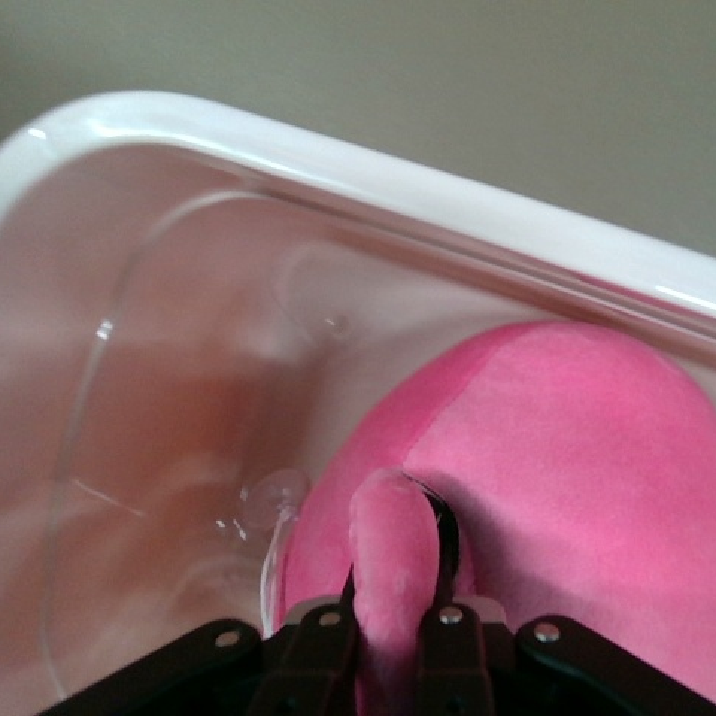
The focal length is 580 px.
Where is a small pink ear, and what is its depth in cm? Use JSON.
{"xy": [394, 536], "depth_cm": 12.3}
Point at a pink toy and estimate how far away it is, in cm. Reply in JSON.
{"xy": [576, 454], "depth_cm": 18.0}
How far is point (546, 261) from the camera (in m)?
0.126
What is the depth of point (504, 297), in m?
0.259
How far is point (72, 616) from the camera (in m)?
0.217
